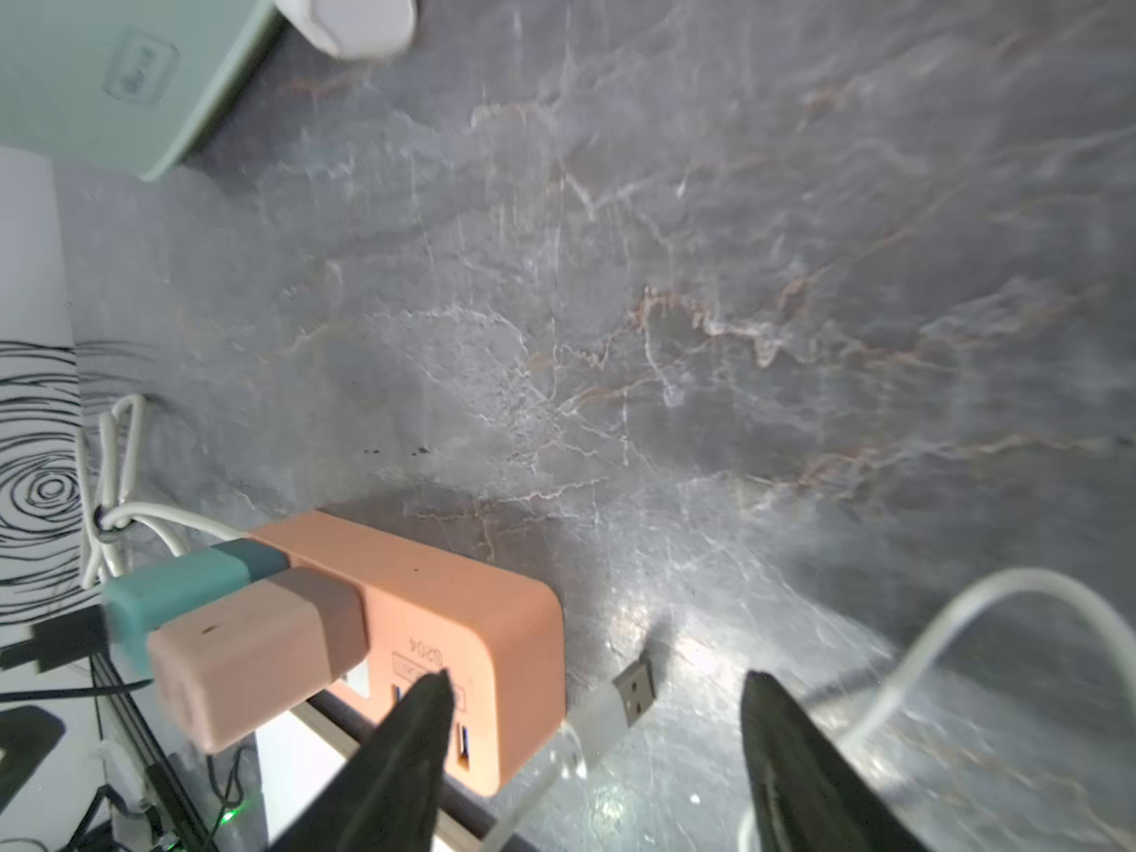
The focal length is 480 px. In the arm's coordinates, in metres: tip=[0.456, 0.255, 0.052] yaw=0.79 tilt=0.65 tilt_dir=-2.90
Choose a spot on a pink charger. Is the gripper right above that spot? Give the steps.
Pink charger: at (238, 664)
Going straight down, the gripper lands at: (681, 609)
Error right in the picture ≈ -0.100 m
Error up in the picture ≈ -0.016 m
Picture right, in the arm's axes = (cos(yaw), sin(yaw)) = (cos(0.79), sin(0.79)) = (0.704, 0.710)
Picture up, in the arm's axes = (-sin(yaw), cos(yaw)) = (-0.710, 0.704)
Move = error right · picture right + error up · picture up = -0.100 · (0.704, 0.710) + (-0.016) · (-0.710, 0.704) = (-0.059, -0.082) m
New position = tip + move = (0.456, 0.255) + (-0.059, -0.082) = (0.397, 0.173) m
Distance to move = √((-0.059)² + (-0.082)²) = 0.101 m
Lined up (within 0.02 m)? 0.101 ≥ 0.02, so no
